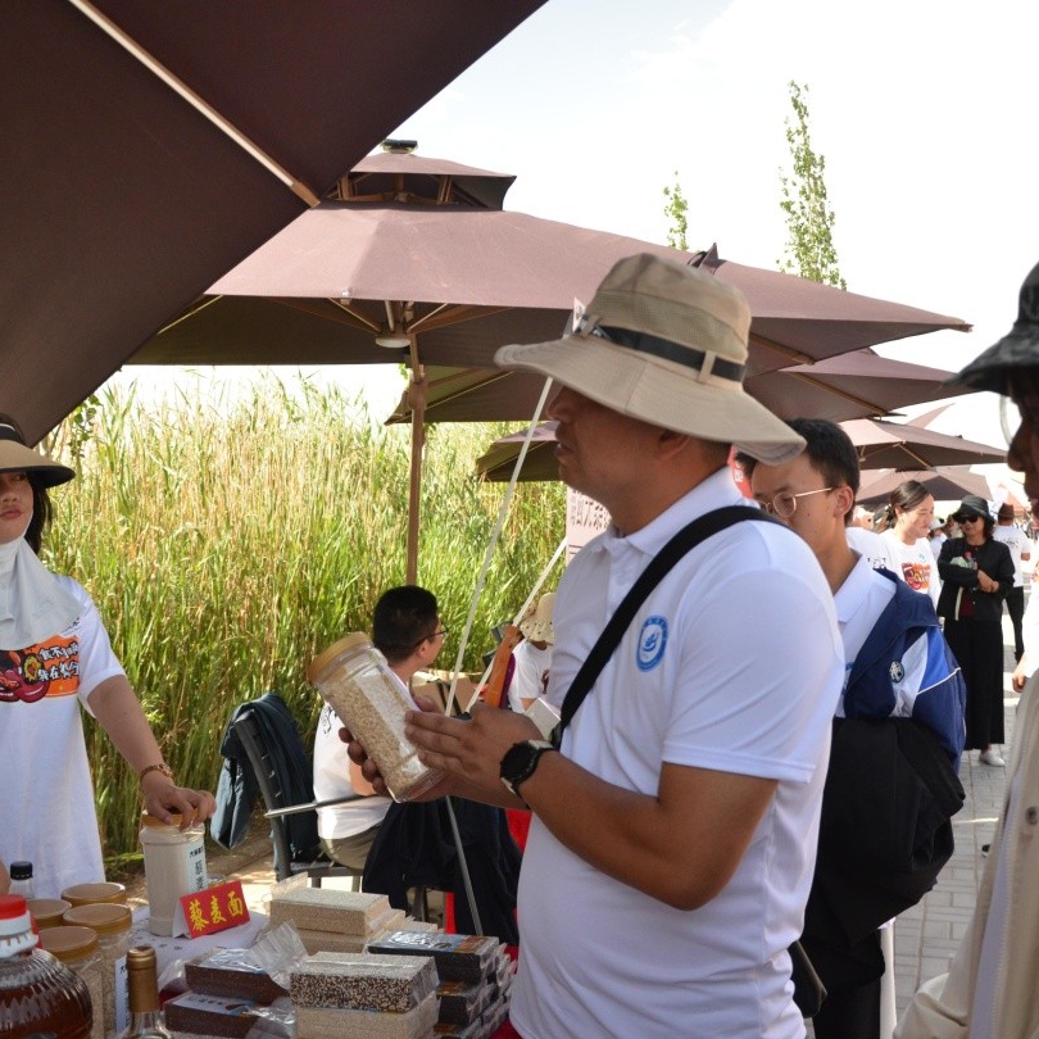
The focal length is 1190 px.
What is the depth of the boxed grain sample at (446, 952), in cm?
220.7
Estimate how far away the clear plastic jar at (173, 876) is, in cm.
254.9
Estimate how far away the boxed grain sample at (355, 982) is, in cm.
193.9
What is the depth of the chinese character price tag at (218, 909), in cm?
249.8
